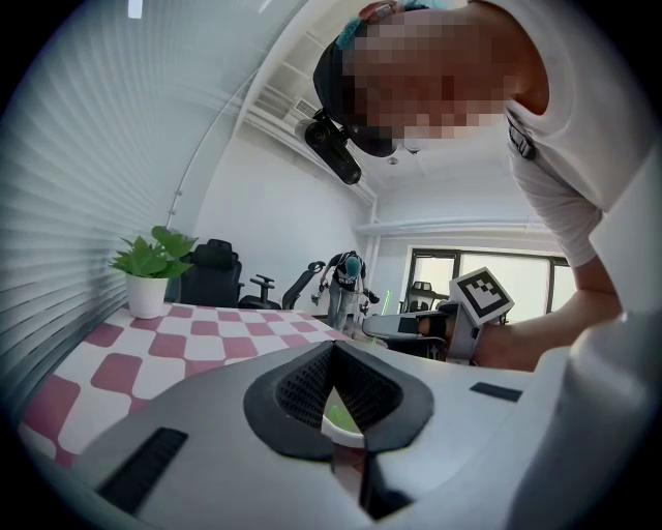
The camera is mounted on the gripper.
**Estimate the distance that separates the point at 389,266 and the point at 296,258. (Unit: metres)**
1.92

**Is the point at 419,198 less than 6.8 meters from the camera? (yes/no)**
yes

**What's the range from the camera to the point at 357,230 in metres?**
3.39

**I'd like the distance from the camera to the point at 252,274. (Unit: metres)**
2.08

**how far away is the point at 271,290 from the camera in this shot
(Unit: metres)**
2.29

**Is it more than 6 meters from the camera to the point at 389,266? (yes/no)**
no

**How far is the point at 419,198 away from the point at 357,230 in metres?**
1.47

